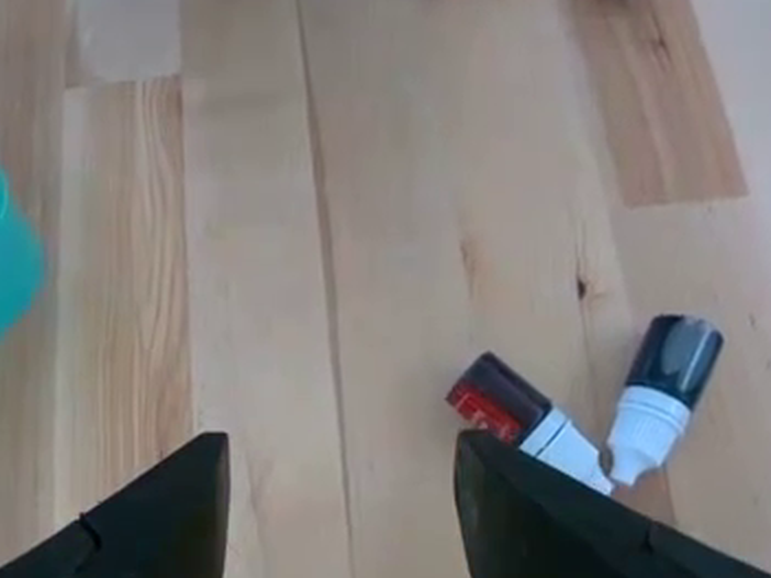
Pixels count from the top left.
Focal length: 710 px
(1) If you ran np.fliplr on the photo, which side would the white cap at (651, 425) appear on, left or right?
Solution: left
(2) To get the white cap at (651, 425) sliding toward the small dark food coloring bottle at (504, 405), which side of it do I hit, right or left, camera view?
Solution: right
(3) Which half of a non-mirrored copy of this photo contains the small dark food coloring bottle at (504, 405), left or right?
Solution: right
